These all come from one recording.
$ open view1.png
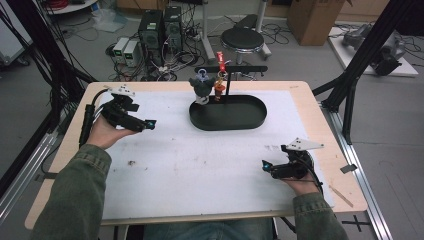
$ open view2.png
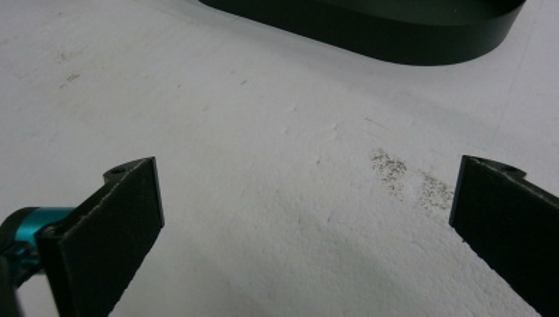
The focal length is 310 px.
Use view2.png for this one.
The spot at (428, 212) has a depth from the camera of 0.143 m.
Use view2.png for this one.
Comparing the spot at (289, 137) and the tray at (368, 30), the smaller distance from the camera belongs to the spot at (289, 137).
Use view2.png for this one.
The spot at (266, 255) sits 0.134 m from the camera.
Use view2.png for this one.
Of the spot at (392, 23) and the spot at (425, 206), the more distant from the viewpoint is the spot at (392, 23).
